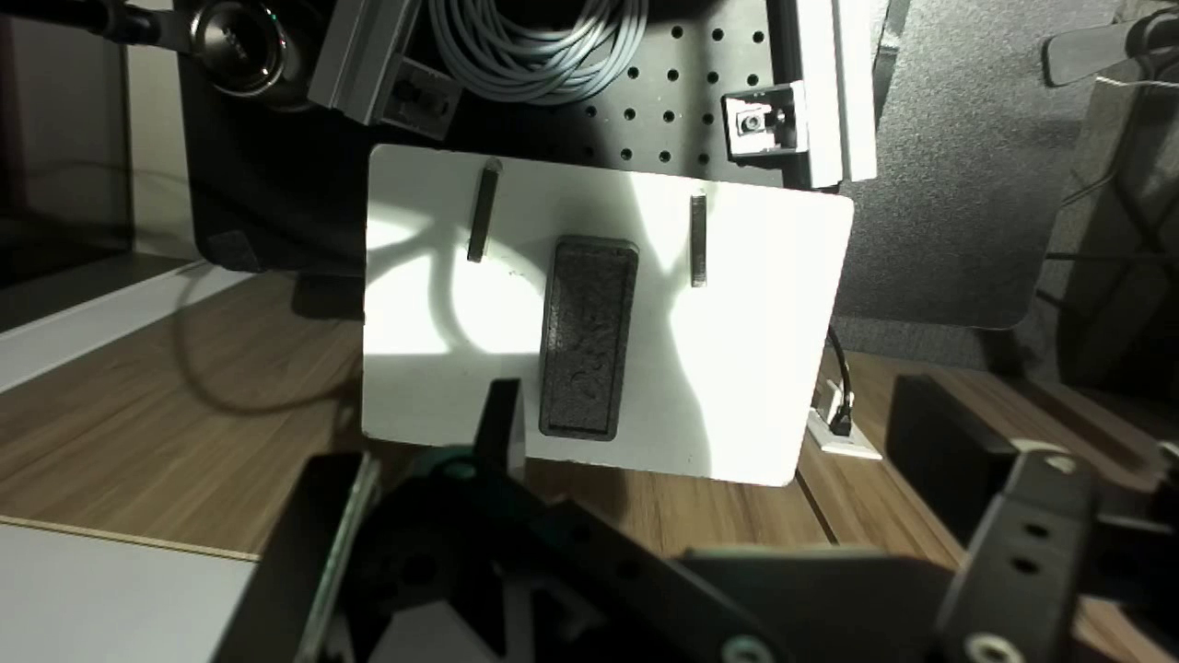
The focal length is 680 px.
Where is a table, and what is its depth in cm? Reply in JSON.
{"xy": [754, 367], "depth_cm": 44.2}
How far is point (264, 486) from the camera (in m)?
0.67
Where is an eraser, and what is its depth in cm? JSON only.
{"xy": [589, 341], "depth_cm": 43.1}
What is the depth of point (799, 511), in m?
0.78
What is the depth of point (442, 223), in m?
0.44
